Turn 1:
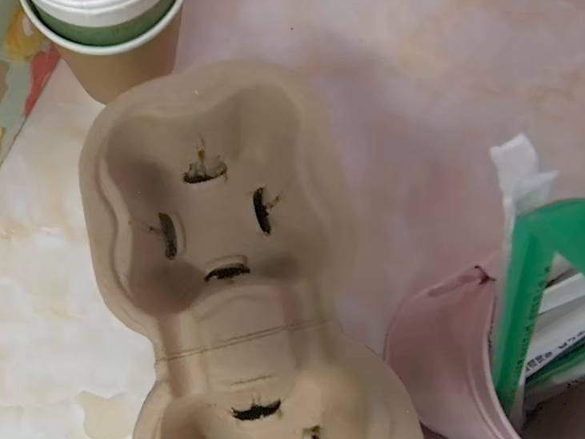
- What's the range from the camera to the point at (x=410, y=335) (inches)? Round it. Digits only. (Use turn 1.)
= 12
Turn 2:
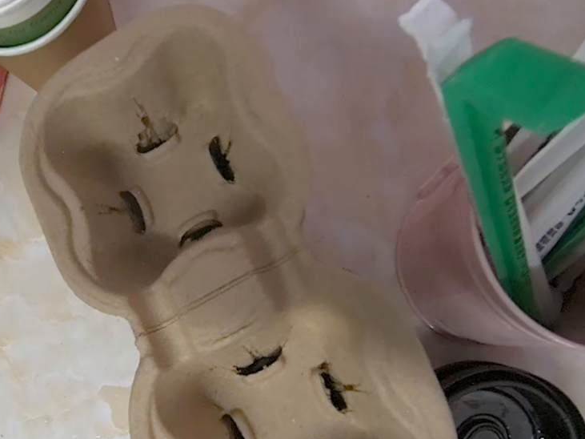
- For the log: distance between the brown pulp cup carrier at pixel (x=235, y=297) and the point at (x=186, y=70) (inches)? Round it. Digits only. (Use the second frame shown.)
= 4
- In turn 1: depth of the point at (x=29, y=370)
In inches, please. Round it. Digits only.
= 12
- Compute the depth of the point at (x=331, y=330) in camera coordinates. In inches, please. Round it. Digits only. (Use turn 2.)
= 9
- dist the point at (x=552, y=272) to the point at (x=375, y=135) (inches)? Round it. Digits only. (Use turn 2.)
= 5
